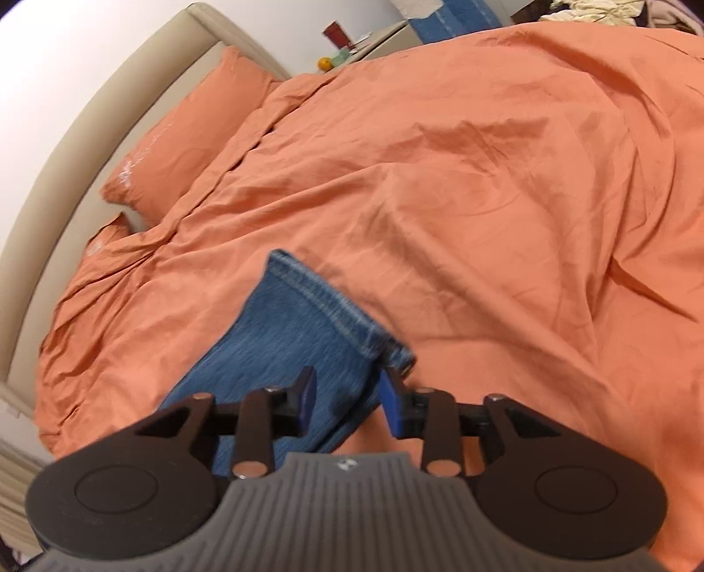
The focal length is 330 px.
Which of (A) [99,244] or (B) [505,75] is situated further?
(A) [99,244]

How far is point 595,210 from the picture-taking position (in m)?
0.12

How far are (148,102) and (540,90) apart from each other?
121.5cm

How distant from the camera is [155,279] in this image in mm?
600

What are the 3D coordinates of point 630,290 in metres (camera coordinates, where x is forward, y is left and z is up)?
(0.114, -0.132, 0.002)

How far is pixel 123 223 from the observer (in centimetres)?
89.4

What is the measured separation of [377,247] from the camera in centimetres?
22.3

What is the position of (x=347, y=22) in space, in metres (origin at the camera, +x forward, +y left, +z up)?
(1.074, 0.020, 1.200)

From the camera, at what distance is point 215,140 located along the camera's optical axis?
0.78m

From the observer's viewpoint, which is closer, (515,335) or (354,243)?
(515,335)

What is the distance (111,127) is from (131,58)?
0.27 metres

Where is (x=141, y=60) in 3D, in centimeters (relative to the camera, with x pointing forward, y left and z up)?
(75.7, 74.9, 83.7)

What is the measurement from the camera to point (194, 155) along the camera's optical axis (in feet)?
2.56

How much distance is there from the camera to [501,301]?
13.5cm

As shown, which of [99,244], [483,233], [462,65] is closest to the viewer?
[483,233]

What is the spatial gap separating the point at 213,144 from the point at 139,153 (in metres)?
0.27

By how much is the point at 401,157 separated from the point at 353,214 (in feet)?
0.20

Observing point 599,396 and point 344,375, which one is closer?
point 599,396

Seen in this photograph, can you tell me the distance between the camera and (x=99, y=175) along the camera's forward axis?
853 mm

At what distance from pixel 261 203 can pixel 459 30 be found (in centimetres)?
120.2

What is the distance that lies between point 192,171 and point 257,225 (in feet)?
1.94

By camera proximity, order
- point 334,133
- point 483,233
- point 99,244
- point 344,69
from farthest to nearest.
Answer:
point 99,244
point 344,69
point 334,133
point 483,233

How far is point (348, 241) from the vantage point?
253 mm
